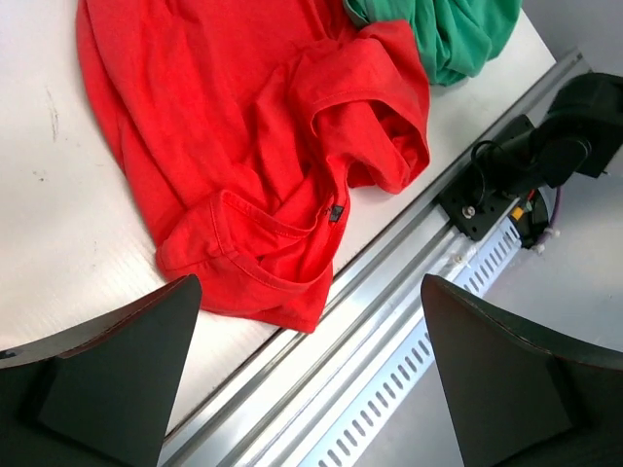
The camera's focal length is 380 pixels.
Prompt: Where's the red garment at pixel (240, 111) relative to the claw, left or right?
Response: left

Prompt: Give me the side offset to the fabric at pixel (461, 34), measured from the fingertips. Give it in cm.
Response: 15.6 centimeters to the right

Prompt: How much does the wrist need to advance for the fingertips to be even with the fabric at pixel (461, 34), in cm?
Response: 33.4 centimeters

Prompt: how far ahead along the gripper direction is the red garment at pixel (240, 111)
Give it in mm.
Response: 219 millimeters

